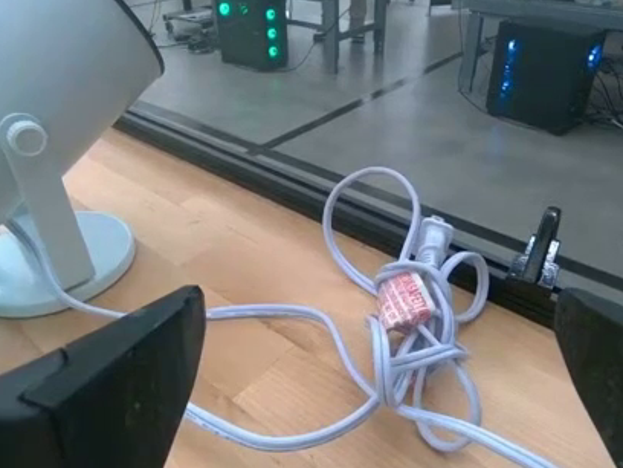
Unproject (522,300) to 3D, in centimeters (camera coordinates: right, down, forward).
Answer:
(12.3, 3.8, 28.1)

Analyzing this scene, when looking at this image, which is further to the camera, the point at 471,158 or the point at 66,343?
the point at 471,158

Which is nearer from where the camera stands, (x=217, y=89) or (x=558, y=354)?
(x=558, y=354)

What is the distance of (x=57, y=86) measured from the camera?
25.9 cm

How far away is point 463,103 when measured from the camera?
2.91 metres

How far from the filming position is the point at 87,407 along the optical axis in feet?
0.23

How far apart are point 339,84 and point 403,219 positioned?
298.9 cm

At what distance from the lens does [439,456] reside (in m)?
0.21

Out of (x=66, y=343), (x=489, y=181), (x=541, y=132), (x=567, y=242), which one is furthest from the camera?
(x=541, y=132)

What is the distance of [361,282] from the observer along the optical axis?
12.13 inches

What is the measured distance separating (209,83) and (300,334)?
3.25 meters

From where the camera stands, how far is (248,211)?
38.3 centimetres

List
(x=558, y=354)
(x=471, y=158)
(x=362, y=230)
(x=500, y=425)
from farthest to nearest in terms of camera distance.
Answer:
(x=471, y=158) > (x=362, y=230) > (x=558, y=354) > (x=500, y=425)

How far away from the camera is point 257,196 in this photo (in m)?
0.40

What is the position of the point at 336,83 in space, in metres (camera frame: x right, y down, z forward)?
(0.166, -0.968, 3.210)

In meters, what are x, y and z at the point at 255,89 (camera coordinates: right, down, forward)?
(-0.348, -0.911, 3.172)

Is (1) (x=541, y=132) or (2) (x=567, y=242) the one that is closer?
(2) (x=567, y=242)

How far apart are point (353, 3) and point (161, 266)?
352.9cm

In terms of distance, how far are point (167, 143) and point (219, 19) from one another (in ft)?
10.93

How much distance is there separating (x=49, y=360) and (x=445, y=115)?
2.88 meters

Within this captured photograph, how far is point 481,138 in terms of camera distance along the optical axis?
8.232 ft

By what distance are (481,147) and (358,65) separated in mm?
1310

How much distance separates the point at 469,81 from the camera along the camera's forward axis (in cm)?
305.6
